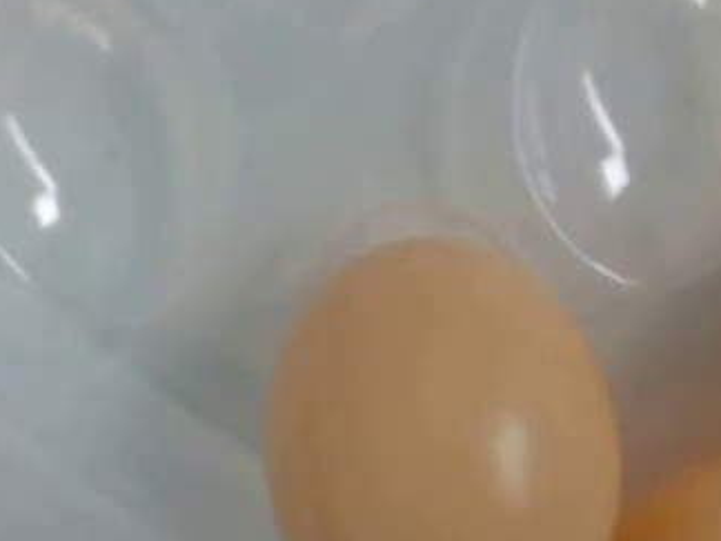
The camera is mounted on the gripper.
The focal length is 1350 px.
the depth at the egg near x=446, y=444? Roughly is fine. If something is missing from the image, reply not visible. 6 in
